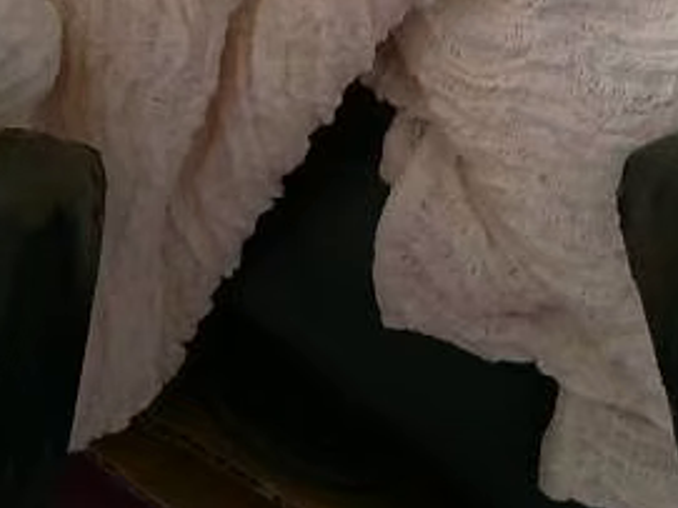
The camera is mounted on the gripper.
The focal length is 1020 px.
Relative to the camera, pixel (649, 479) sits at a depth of 129 millimeters.
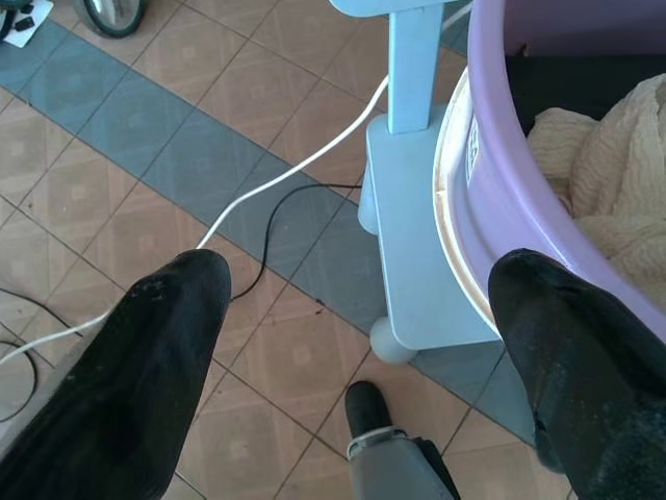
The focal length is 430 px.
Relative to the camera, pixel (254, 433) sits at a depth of 758 millimeters.
